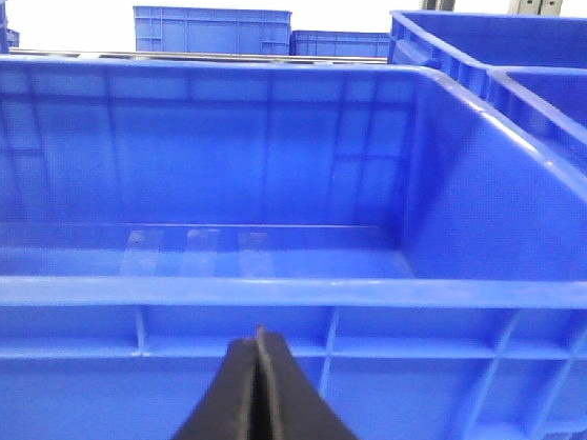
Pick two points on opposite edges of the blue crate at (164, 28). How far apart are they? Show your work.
Physical size ≈ 40.7 cm
Edges: (136, 28), (290, 33)
Size in pixels = √((290 - 136)² + (33 - 28)²) = 154 px
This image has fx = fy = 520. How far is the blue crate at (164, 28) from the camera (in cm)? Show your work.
Depth = focal length × physical size / size in pixels = 520 × 40.7 / 154 = 137.4 cm
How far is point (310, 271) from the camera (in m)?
0.46
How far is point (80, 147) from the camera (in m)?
0.47
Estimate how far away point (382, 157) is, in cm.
48.3
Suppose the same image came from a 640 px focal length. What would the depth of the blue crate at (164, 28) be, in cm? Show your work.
Depth = focal length × physical size / size in pixels = 640 × 40.7 / 154 = 169.1 cm
